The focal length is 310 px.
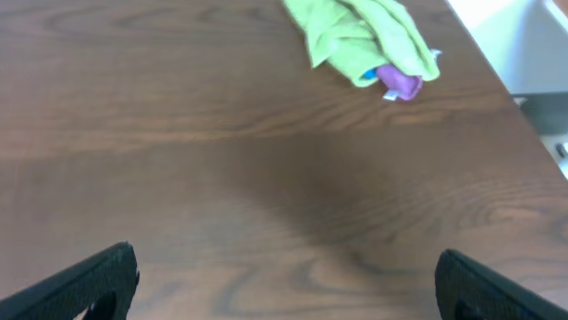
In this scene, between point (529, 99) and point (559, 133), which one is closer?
point (529, 99)

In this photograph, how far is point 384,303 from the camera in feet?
1.201

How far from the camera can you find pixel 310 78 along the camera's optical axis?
20.25 inches

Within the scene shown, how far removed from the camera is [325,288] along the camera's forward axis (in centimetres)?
36.3

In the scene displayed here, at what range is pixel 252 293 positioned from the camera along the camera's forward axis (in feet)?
1.142

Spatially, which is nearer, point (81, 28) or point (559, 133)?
point (81, 28)

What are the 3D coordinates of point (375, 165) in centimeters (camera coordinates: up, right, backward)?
(-0.8, 13.4, -45.3)

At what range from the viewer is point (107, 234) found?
35.3 centimetres

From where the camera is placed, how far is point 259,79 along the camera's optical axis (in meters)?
0.496

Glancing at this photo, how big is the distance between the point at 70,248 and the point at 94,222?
0.113 feet

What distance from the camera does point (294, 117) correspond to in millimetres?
471

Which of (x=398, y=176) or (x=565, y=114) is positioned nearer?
(x=398, y=176)

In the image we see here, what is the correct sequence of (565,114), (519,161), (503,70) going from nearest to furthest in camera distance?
1. (519,161)
2. (503,70)
3. (565,114)

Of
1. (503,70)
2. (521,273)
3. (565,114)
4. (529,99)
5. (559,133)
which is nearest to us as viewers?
(521,273)

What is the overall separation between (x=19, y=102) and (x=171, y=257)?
304 mm

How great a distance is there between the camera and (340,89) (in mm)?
513

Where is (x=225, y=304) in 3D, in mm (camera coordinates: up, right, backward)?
(-159, -64, -339)

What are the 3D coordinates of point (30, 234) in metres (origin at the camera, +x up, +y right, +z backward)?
(-0.083, -0.282, -0.340)

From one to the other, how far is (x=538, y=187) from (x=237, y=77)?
0.506m

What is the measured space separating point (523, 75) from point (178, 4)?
1.246 metres

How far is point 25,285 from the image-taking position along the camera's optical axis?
31.8 centimetres

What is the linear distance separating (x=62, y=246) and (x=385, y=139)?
0.446 meters

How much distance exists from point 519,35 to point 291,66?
85.4 cm
